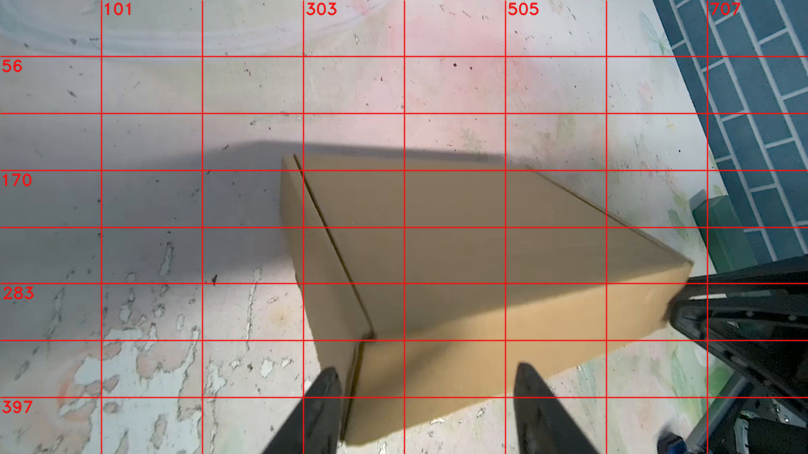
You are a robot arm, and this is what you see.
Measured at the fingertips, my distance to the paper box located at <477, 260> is 6.6 centimetres.
